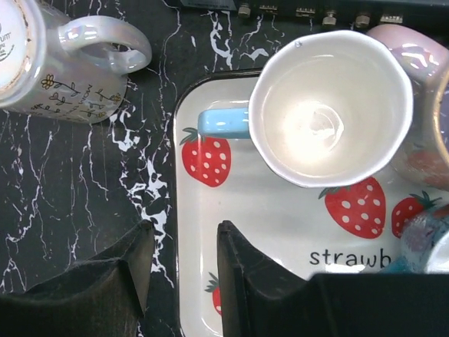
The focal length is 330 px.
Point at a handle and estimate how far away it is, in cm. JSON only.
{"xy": [221, 122], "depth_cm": 20.0}
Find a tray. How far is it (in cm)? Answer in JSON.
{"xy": [321, 230], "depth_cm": 28.7}
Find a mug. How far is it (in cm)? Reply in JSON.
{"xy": [38, 64], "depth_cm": 22.1}
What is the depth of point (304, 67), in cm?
17.9
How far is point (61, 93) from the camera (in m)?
0.25
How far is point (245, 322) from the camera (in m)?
0.07
